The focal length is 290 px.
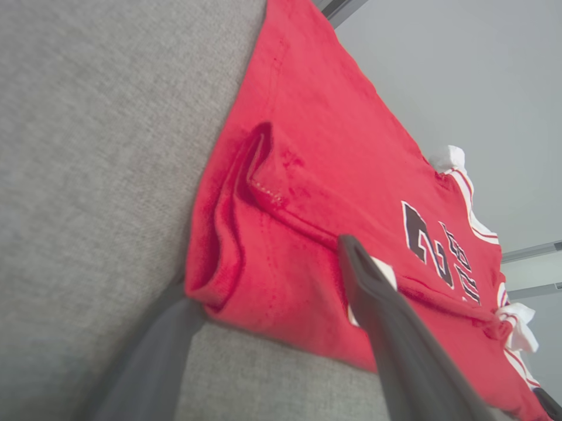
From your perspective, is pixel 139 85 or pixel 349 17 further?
pixel 349 17

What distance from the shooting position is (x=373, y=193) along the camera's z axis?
0.581 feet

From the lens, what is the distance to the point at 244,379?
0.088 metres

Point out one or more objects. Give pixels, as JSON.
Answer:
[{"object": "cloth", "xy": [318, 176]}]

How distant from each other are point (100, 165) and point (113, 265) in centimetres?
2.7

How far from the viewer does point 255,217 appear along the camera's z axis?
0.326ft

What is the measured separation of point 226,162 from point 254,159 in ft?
0.034

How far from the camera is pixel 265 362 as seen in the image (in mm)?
95

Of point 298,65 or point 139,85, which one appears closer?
point 139,85

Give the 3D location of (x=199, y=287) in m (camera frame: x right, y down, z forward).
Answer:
(-0.022, 0.021, 0.078)

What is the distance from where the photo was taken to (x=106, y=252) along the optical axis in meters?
0.071

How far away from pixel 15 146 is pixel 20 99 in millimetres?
13

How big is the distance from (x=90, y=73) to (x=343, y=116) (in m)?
0.148

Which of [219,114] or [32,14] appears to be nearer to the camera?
[32,14]

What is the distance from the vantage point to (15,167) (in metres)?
0.063

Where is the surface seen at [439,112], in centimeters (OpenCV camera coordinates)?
(34.7, -21.4, 62.6)

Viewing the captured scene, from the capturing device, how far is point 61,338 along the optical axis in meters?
0.060

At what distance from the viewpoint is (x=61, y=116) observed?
2.87 inches
